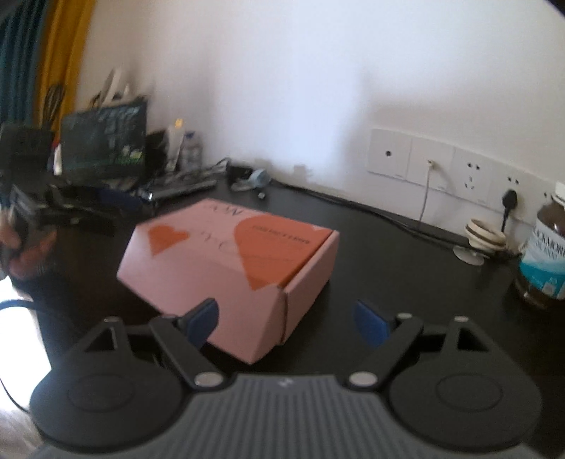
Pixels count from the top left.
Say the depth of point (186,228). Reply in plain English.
From the lens, point (186,228) is about 237 millimetres away.

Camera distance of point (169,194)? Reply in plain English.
Point (169,194) appears at a camera distance of 479 millimetres.

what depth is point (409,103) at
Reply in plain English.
The camera is separated from point (409,103) by 398 millimetres.

